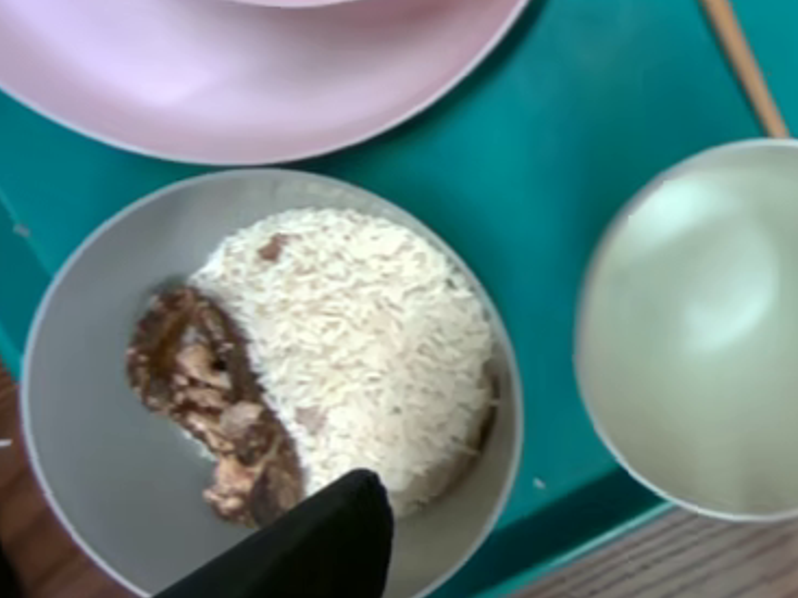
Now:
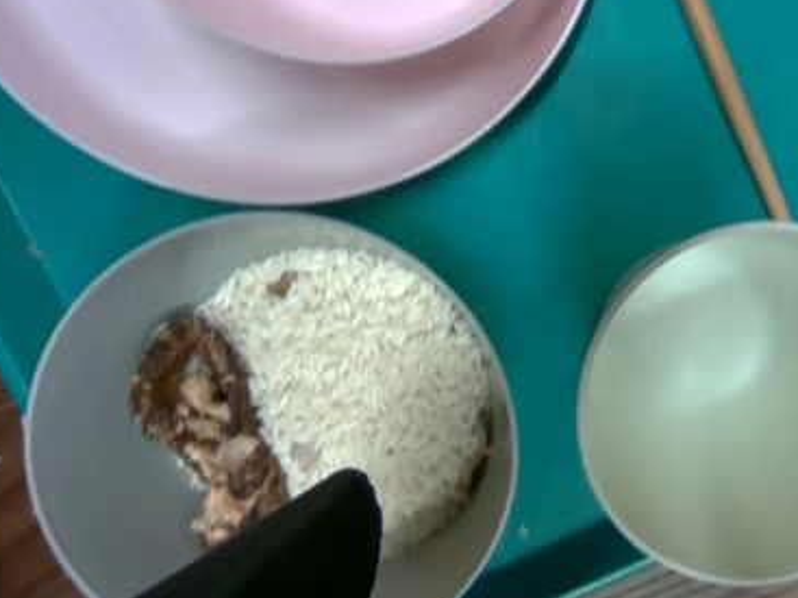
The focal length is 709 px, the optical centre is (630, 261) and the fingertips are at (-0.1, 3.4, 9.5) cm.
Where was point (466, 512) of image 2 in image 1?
[478, 467]
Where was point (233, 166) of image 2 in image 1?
[212, 128]
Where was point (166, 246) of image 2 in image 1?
[149, 210]
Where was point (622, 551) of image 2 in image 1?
[640, 497]
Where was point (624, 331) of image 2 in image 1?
[624, 271]
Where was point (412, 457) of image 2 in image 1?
[418, 415]
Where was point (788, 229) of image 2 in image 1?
[784, 145]
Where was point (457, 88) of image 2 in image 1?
[436, 32]
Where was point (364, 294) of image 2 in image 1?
[357, 253]
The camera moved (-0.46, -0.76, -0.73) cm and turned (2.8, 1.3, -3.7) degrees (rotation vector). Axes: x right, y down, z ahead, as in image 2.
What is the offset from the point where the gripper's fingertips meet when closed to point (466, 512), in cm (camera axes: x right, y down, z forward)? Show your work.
In image 1: (478, 467)
Lens distortion: small
With the camera's turn undone = (478, 467) rotated by (-2.8, -1.3, 3.7) degrees = (444, 495)
Disparity in x = 444 - 466 = -22 px
Pixels from centre = 444 - 630 = -186 px
Depth = (focal length × move right - pixels from centre × move ahead) / disparity = (709 × (-0.46) - (-186) × (-0.73)) / (-22) = (-326.14 - 135.78) / (-22) = -461.92 / (-22) = 21.0 cm
Right of the camera = (x - centre x) × depth / focal length = (466 - 630) × 21.0 / 709 = -4.9 cm
Down from the camera = (y - centre y) × depth / focal length = (512 - 261) × 21.0 / 709 = 7.4 cm
From the fingertips = (right, down, depth) - fingertips = (-4.9, 7.4, 21.0) - (-0.1, 3.4, 9.5) = (-4.8, 4.0, 11.5) cm
If I closed now, would that point be between the fingertips? no
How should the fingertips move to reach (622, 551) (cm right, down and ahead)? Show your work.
In image 1: (640, 497)
Lens distortion: small
With the camera's turn undone = (640, 497) rotated by (-2.8, -1.3, 3.7) degrees = (607, 536)
Disparity in x = 607 - 622 = -15 px
Pixels from centre = 607 - 630 = -23 px
Depth = (focal length × move right - pixels from centre × move ahead) / disparity = (709 × (-0.46) - (-23) × (-0.73)) / (-15) = (-326.14 - 16.79) / (-15) = -342.93 / (-15) = 22.9 cm
Right of the camera = (x - centre x) × depth / focal length = (622 - 630) × 22.9 / 709 = -0.3 cm
Down from the camera = (y - centre y) × depth / focal length = (551 - 261) × 22.9 / 709 = 9.4 cm
From the fingertips = (right, down, depth) - fingertips = (-0.3, 9.4, 22.9) - (-0.1, 3.4, 9.5) = (-0.2, 6.0, 13.4) cm
If I closed now, would that point be between the fingertips? no
